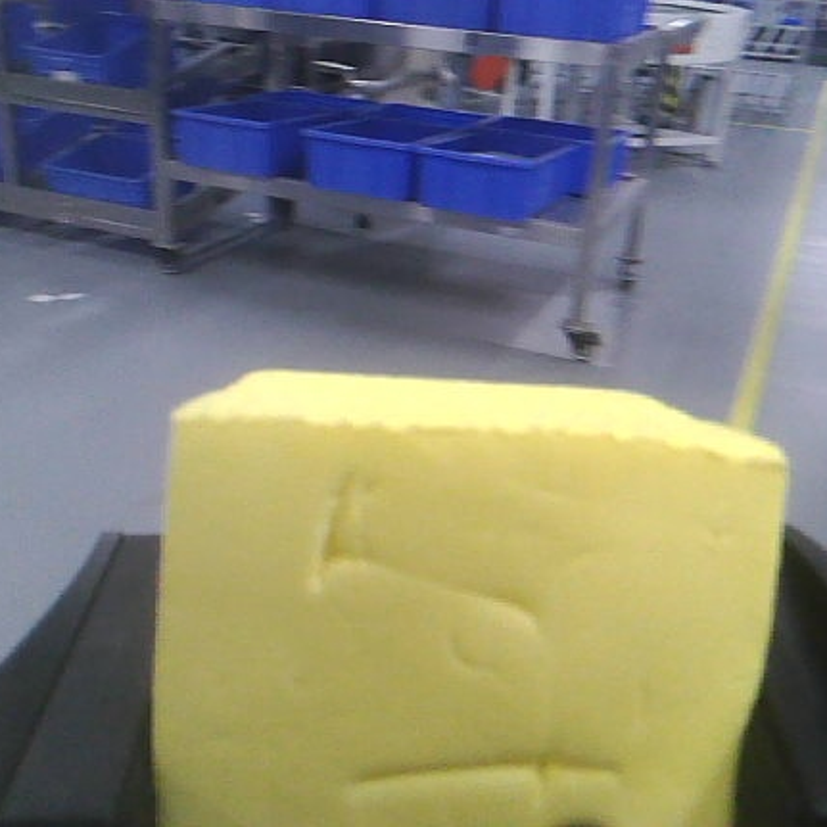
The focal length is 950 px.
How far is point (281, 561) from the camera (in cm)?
8.0
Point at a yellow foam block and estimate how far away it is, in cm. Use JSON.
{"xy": [461, 605], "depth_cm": 8.1}
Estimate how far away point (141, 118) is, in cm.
295.8
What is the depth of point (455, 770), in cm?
8.1
